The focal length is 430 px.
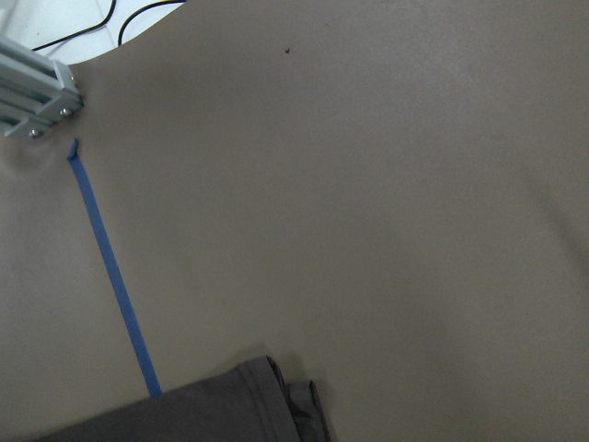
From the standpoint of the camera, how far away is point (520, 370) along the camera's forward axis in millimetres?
232

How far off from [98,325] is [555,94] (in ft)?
1.106

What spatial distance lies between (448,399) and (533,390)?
0.044 m

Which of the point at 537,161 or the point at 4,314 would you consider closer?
the point at 537,161

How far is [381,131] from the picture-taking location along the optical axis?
0.266m

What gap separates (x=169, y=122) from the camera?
12.26 inches

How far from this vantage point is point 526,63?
0.244 m

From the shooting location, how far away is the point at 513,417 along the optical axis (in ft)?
0.755

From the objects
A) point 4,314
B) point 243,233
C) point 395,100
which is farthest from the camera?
point 4,314

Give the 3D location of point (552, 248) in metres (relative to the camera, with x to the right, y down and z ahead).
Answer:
(0.140, 0.016, 0.232)

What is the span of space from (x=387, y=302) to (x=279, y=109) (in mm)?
145

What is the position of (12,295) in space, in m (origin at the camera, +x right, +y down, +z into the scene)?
(-0.229, 0.061, 0.342)

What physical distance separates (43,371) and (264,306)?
190mm

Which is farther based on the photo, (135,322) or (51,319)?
(51,319)

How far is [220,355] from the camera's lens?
0.284 meters

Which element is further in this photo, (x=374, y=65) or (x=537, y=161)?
(x=374, y=65)

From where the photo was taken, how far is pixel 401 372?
0.249 m

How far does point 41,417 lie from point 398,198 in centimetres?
31.1

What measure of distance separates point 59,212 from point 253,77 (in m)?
0.186

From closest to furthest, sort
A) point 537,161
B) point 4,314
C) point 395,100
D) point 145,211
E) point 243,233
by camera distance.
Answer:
point 537,161, point 395,100, point 243,233, point 145,211, point 4,314

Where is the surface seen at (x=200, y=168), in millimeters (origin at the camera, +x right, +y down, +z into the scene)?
(-68, -36, 301)

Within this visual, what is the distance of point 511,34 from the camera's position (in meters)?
0.248

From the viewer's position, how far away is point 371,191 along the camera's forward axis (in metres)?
0.264
